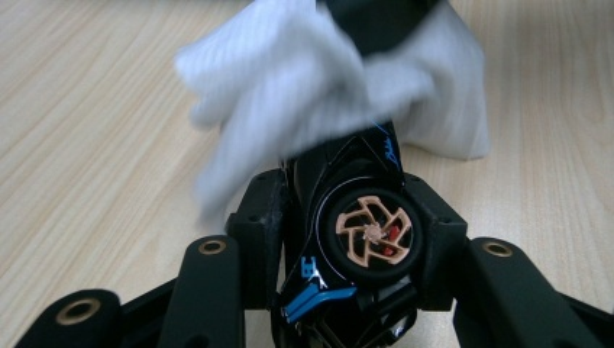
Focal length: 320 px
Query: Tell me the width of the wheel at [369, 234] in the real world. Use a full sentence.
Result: Measured across, the wheel at [369, 234] comes to 24 mm.
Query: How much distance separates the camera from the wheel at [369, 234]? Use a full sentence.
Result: The distance from the camera to the wheel at [369, 234] is 74 mm.
